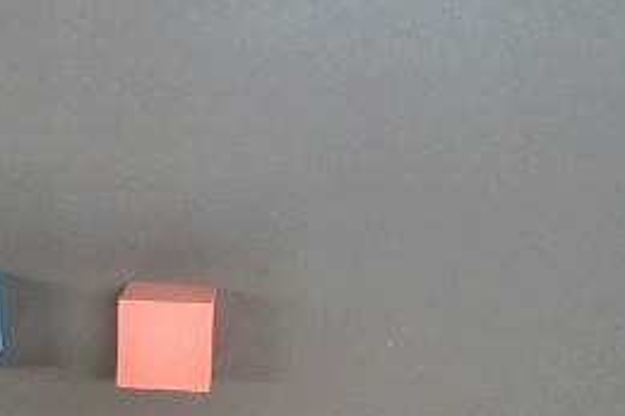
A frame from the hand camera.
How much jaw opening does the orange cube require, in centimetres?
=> 6.2 cm
